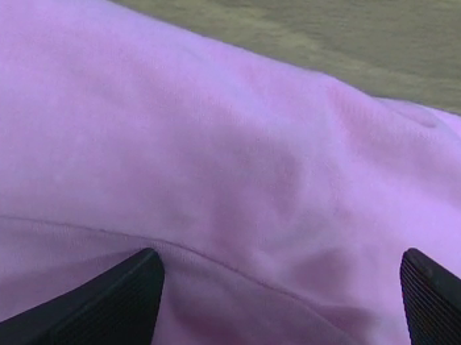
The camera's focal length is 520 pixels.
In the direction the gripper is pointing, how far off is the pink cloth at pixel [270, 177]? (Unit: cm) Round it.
2 centimeters

